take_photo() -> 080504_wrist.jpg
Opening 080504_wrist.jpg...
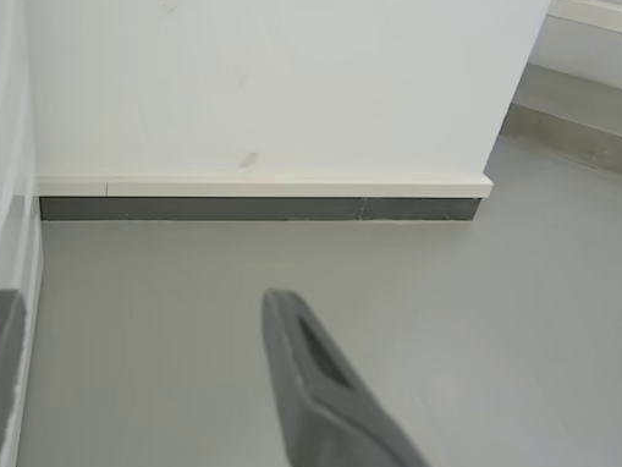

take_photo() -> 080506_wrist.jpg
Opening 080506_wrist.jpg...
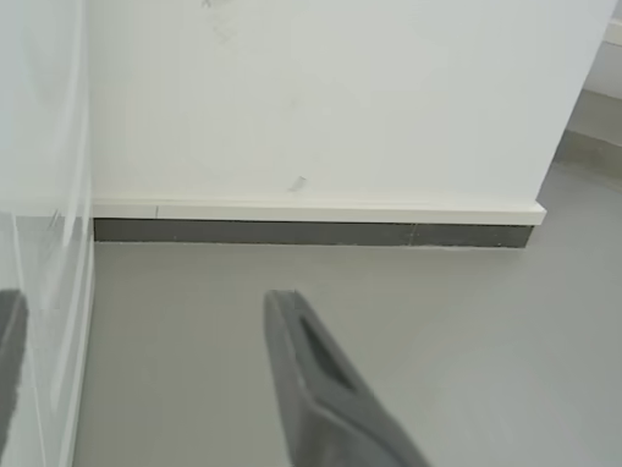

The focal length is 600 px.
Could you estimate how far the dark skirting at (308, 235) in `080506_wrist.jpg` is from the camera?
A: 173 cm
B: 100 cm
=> B
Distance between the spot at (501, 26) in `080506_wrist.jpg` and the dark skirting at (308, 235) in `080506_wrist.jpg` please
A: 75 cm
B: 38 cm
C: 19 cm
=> B
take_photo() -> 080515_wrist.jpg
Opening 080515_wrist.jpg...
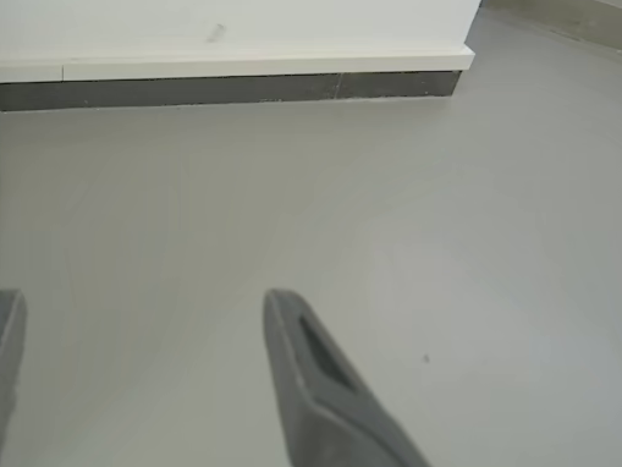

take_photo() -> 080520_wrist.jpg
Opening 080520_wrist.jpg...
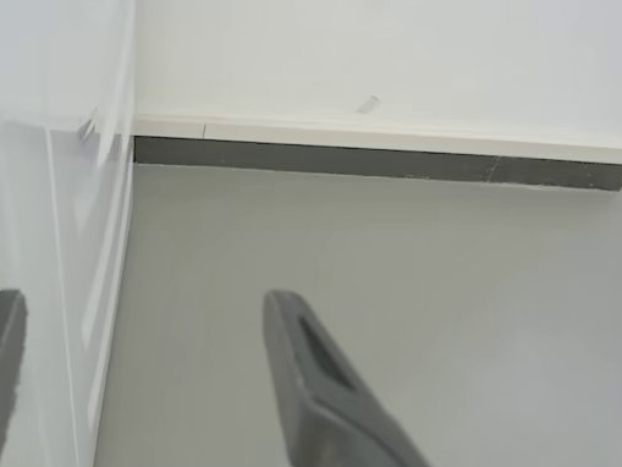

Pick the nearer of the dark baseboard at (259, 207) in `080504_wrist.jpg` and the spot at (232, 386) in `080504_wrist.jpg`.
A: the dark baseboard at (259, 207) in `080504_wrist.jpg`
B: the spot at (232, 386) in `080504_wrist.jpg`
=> B
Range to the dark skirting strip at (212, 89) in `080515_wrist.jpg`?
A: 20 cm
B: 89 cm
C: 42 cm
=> B
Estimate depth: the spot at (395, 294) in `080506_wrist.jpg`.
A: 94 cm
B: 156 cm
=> A
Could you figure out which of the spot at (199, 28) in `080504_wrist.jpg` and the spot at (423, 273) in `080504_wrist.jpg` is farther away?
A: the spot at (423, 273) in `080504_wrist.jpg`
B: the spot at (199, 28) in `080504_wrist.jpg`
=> A
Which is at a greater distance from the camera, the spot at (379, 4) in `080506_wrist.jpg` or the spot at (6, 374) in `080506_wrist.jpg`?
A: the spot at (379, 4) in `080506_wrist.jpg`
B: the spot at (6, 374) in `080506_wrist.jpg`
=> A
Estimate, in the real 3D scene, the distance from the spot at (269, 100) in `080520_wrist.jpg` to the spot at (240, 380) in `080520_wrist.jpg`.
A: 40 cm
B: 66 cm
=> A
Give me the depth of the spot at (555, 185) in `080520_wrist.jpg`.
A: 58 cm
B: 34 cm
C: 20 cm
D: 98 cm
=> D
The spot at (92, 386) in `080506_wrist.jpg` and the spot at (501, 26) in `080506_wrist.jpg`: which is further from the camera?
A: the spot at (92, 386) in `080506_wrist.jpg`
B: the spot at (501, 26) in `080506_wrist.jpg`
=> B
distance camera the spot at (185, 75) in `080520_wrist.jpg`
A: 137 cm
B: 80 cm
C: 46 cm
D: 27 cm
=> B
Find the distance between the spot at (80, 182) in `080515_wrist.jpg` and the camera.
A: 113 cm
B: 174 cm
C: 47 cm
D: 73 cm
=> D
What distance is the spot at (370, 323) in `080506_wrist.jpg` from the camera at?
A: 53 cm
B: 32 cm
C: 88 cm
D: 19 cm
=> C
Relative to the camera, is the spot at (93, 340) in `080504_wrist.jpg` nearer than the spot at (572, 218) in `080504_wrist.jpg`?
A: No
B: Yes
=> B
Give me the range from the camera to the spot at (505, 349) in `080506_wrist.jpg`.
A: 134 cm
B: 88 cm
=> B
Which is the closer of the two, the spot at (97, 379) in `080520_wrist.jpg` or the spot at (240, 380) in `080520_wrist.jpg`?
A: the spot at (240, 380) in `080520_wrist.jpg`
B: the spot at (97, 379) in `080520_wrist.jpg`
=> B
